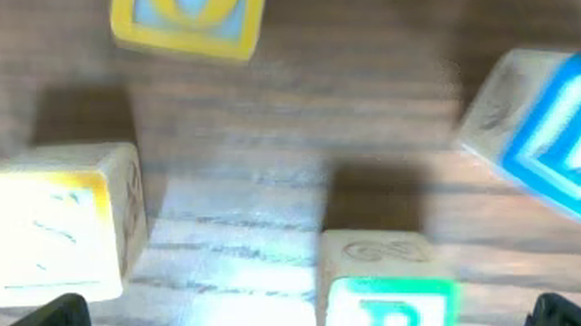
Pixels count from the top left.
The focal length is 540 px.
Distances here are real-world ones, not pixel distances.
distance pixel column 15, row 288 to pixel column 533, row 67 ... 12.8 centimetres
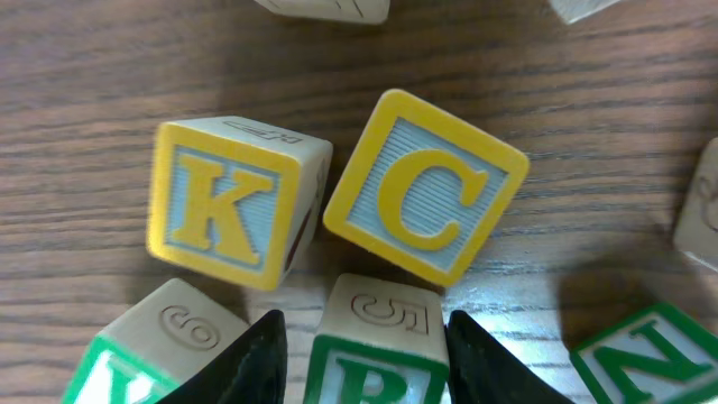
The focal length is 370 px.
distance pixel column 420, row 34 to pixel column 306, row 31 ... 2.8 centimetres
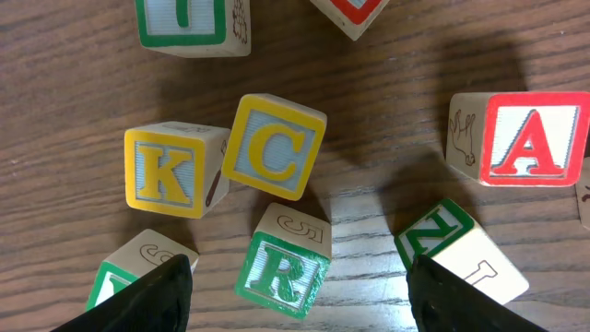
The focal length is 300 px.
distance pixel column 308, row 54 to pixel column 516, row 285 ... 11.3 centimetres
